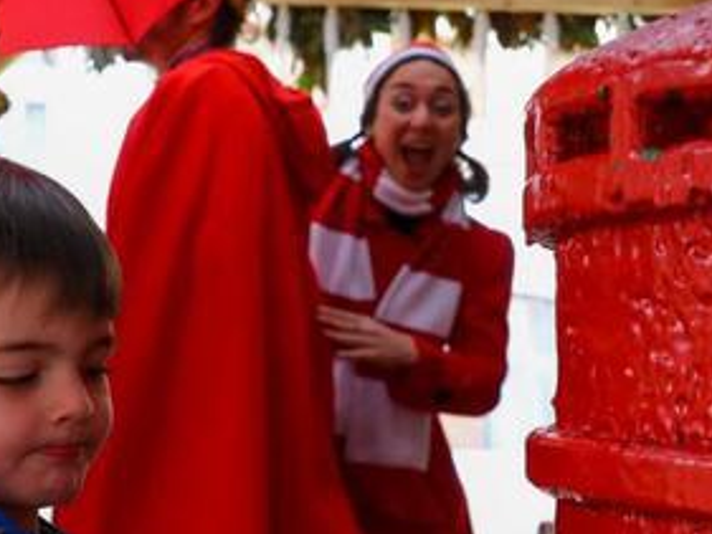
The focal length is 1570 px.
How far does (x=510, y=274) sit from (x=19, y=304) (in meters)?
2.43

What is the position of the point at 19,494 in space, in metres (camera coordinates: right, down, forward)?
(-0.28, 0.19, 1.31)

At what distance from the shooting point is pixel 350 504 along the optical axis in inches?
117

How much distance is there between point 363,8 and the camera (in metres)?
8.28

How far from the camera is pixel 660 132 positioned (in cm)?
103

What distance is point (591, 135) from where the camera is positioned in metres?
1.13

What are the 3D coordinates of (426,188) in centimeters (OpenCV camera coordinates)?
(16, -17, 347)

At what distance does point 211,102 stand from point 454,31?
593 cm

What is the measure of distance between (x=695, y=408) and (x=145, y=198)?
1.77 m

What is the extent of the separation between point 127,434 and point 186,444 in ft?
0.31

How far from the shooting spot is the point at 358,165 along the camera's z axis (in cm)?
349

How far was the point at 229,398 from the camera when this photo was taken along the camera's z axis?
2.58 metres

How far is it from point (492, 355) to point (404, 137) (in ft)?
1.68

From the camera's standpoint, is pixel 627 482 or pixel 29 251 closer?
pixel 627 482

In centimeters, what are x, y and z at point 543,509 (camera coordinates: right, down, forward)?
(145, 188, 1200)

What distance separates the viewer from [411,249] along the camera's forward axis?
11.3ft

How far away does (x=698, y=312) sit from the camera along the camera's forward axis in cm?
100

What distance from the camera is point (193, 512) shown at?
2.54 metres

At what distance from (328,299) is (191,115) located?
745 millimetres

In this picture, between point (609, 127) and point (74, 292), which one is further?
point (74, 292)
